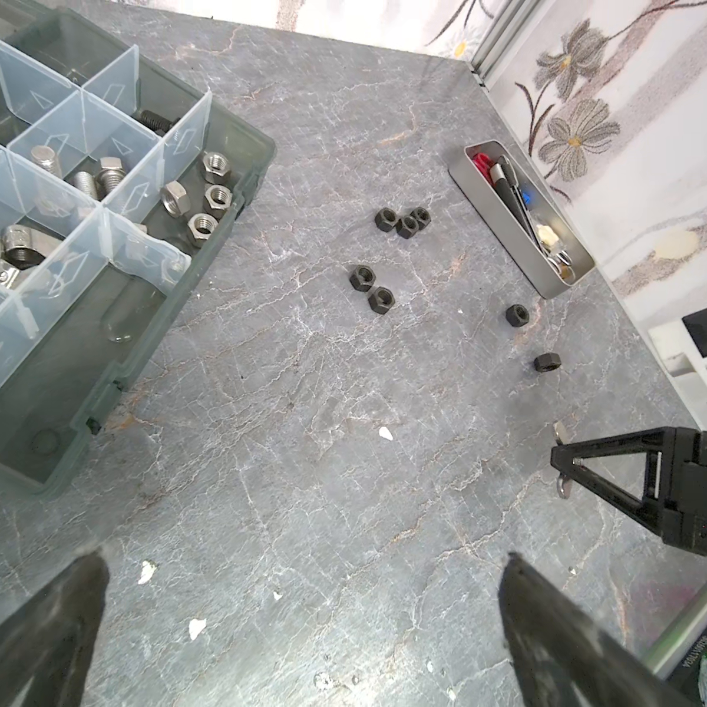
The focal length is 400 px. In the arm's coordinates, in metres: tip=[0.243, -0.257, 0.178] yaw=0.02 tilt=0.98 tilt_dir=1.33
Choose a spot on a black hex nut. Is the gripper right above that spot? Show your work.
Black hex nut: pixel (361, 278)
Where the gripper would land: (194, 568)
Offset right in the picture ≈ 0.128 m
Offset up in the picture ≈ 0.226 m
Picture right, in the arm's axes = (cos(yaw), sin(yaw)) = (cos(0.02), sin(0.02)) = (1.000, 0.020)
Picture up, in the arm's axes = (-sin(yaw), cos(yaw)) = (-0.020, 1.000)
Move = offset right * picture right + offset up * picture up = 0.128 * (1.000, 0.020) + 0.226 * (-0.020, 1.000) = (0.123, 0.229) m
Goal = tip + move = (0.243, -0.257) + (0.123, 0.229) = (0.366, -0.028) m
Length of the move = sqrt(0.123^2 + 0.229^2) = 0.260 m
Lined up (within 0.02 m)? 0.260 >= 0.02, so no
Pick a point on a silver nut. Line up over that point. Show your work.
Silver nut: pixel (177, 202)
Where the gripper would land: (194, 568)
Offset right in the picture ≈ -0.044 m
Offset up in the picture ≈ 0.239 m
Picture right, in the arm's axes = (cos(yaw), sin(yaw)) = (cos(0.02), sin(0.02)) = (1.000, 0.020)
Picture up, in the arm's axes = (-sin(yaw), cos(yaw)) = (-0.020, 1.000)
Move = offset right * picture right + offset up * picture up = -0.044 * (1.000, 0.020) + 0.239 * (-0.020, 1.000) = (-0.049, 0.238) m
Goal = tip + move = (0.243, -0.257) + (-0.049, 0.238) = (0.194, -0.019) m
Length of the move = sqrt((-0.049)^2 + 0.238^2) = 0.243 m
Lined up before moving (within 0.02 m)? 0.243 >= 0.02, so no
